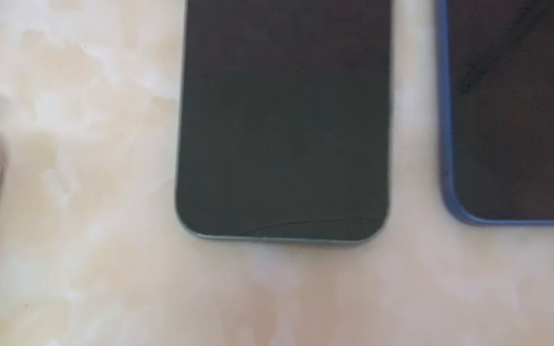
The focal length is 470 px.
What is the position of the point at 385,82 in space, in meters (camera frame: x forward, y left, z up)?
(0.164, -0.034, 0.027)

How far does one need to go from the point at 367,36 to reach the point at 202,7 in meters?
0.06

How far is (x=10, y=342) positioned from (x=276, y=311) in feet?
0.31

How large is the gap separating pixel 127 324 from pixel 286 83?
0.308 ft

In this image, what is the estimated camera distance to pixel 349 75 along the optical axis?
164 mm

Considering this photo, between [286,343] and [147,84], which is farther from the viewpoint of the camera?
[147,84]

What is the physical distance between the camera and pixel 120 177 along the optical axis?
6.41 inches

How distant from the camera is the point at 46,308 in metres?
0.15

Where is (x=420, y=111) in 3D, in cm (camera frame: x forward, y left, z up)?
(17.0, -4.7, 1.8)

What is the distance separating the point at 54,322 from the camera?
150 millimetres

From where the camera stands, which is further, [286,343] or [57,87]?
[57,87]

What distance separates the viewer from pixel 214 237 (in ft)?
0.50

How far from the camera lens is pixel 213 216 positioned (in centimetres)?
15.3

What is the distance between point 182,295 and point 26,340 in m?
0.06

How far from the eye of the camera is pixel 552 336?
0.504 ft

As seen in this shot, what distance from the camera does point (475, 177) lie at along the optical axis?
0.519 ft

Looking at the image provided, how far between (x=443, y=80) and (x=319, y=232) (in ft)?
0.20

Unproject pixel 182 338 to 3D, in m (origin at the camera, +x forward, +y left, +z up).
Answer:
(0.150, 0.032, -0.053)

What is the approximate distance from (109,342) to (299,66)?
109 millimetres

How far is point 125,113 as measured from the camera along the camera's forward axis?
0.17m
